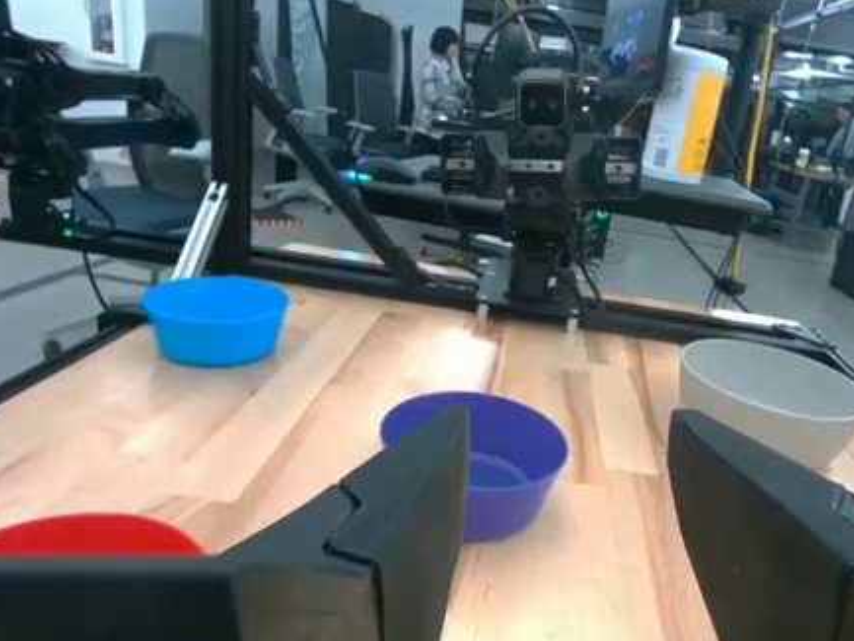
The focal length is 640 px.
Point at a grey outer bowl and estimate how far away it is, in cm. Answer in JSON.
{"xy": [795, 423], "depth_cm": 48.1}
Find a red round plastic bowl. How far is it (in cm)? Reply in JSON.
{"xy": [89, 535], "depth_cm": 28.8}
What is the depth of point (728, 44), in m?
1.29
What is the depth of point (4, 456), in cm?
39.1
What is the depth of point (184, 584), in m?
0.03
